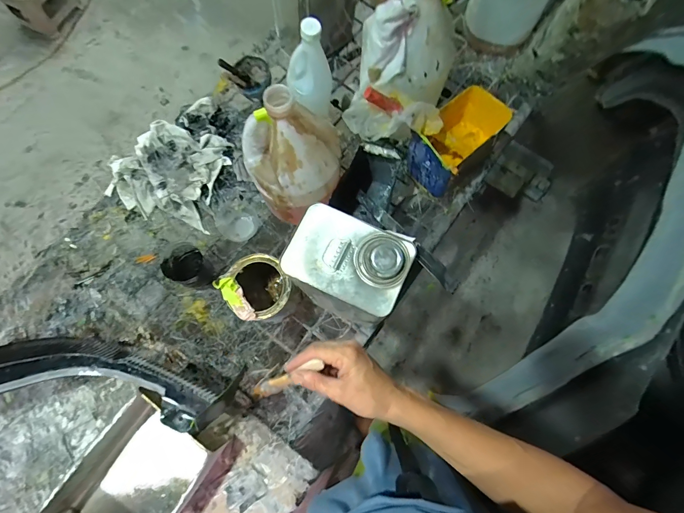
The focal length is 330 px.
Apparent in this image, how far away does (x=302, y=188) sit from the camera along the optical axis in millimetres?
508

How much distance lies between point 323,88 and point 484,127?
334 millimetres

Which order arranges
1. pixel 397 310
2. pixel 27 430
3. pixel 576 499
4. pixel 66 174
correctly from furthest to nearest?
pixel 66 174
pixel 397 310
pixel 27 430
pixel 576 499

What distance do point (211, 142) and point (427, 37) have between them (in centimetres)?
44.7

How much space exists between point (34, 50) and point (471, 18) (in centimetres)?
221.3

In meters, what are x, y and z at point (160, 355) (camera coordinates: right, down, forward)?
(-0.345, 0.189, 0.631)

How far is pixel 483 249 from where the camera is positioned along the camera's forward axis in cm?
155.3

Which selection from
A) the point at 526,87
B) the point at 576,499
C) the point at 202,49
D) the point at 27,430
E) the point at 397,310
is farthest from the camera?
the point at 202,49

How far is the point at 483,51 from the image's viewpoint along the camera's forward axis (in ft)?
2.535

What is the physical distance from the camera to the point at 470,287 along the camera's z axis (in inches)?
58.16

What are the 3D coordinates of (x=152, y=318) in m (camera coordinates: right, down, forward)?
(-0.373, 0.122, 0.650)

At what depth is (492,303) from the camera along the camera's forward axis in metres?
1.436

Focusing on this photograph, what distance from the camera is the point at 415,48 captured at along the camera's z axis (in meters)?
0.538

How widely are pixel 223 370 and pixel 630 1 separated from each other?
904 mm

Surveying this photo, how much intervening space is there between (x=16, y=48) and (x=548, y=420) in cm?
286.8

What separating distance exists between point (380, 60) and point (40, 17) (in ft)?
6.986

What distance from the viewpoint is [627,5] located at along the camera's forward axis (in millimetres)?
504

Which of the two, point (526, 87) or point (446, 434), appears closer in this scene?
point (446, 434)

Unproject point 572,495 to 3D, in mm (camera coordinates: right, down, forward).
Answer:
(221, 229, 317)

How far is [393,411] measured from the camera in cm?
36.5

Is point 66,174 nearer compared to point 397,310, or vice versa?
point 397,310

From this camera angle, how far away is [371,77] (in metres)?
0.574

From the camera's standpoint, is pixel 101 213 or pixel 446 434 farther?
pixel 101 213
